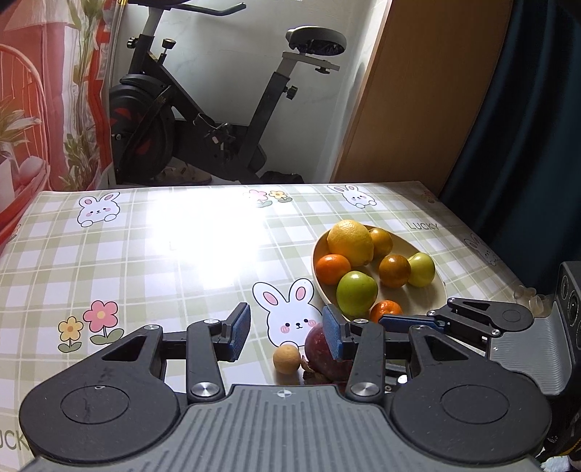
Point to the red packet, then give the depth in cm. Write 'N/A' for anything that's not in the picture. N/A
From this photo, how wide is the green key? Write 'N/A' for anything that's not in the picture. N/A
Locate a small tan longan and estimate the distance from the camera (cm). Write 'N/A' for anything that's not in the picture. 287,359, 22.0 centimeters
